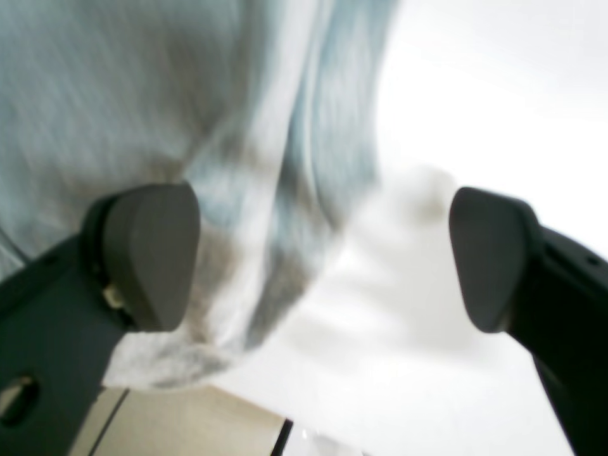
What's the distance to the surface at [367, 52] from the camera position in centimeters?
10.5 centimeters
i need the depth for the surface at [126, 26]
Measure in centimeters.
12.6 centimeters
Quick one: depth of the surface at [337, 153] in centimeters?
11.5 centimeters
